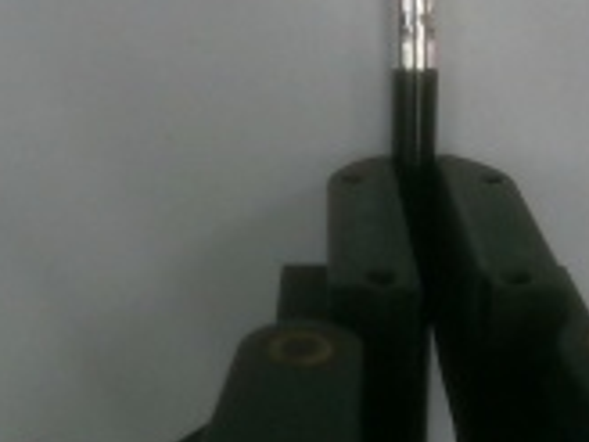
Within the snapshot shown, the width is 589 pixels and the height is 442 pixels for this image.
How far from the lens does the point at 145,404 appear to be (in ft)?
0.394

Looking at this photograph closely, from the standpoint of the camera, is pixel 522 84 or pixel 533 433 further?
pixel 522 84

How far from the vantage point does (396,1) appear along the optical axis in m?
0.104

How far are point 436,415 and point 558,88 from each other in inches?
1.87

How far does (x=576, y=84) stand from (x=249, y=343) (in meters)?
0.063

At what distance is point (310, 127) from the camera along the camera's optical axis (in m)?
0.109

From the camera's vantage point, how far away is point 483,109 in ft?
0.350

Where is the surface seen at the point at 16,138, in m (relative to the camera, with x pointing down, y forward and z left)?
(-0.012, 0.111, 0.039)

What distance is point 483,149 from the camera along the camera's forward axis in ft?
0.354

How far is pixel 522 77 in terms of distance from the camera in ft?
0.345

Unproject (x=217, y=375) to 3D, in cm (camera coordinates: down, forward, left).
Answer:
(2.3, 11.8, 1.1)

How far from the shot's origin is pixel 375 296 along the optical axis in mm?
71

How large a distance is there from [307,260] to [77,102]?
0.039 m

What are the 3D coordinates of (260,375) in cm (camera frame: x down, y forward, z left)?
(1.3, 6.5, 0.3)

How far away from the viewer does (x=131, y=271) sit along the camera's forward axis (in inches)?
4.53

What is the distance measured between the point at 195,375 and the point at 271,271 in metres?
0.020

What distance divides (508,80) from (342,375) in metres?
0.058

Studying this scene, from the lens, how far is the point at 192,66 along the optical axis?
107mm

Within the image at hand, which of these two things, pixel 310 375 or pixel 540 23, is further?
pixel 540 23

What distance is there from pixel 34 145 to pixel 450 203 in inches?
2.37

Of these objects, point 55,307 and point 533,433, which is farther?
point 55,307
